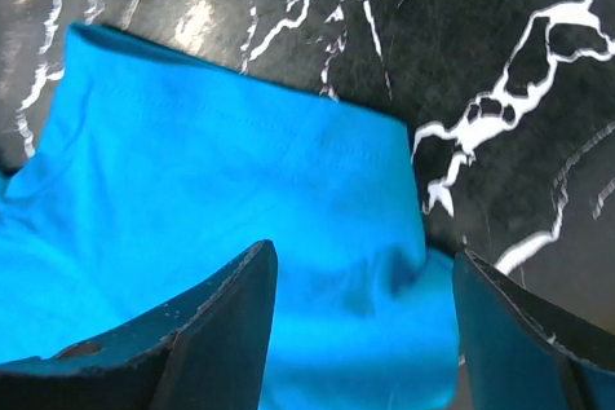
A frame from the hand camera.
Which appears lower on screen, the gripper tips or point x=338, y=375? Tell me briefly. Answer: Point x=338, y=375 is lower in the shot.
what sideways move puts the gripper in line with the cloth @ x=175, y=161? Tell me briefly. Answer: 6.7 cm to the left or so.
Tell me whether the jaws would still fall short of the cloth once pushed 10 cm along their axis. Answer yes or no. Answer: No
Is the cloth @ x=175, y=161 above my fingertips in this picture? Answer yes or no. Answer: Yes.
